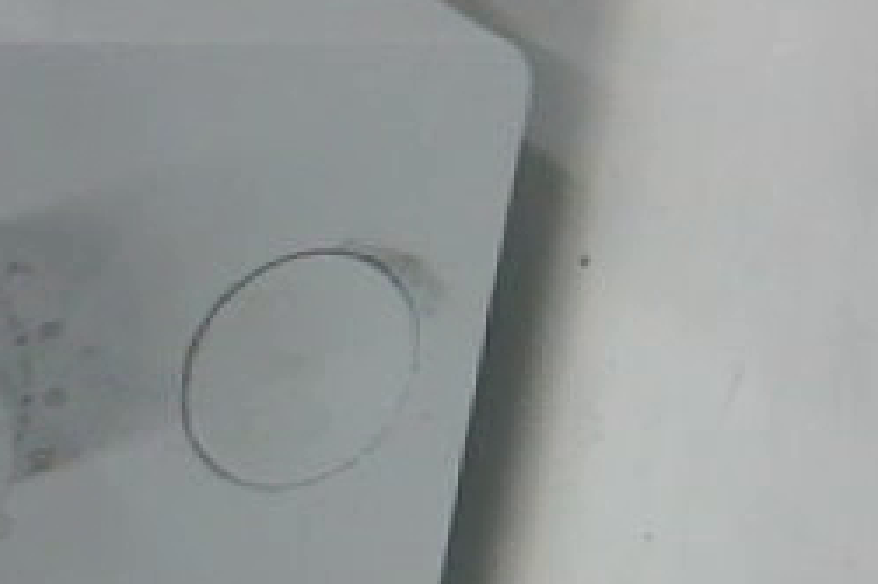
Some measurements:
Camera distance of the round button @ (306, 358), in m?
0.238 m

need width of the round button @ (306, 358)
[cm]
3.6 cm

